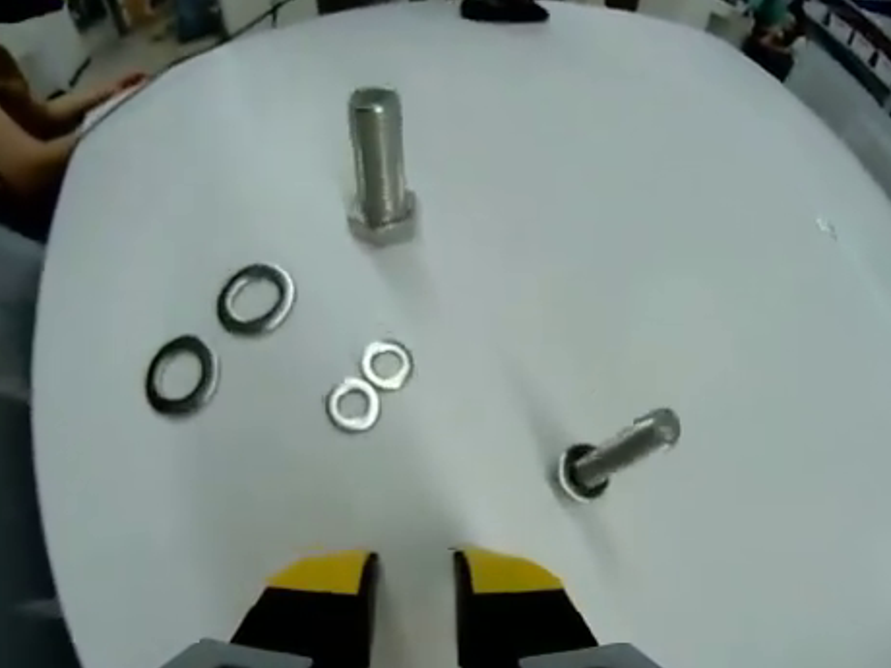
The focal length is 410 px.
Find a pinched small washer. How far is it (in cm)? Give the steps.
Location: (382, 349)
Edges: (361, 365), (411, 365)
Size in the image = 411 - 361 = 50 px
True size ≈ 1.9 cm
Distance from the camera = focal length × true size / size in the image = 410 × 1.9 / 50 = 15.6 cm
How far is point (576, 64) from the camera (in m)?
0.271
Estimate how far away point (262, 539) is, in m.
0.128
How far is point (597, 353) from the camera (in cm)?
15.2
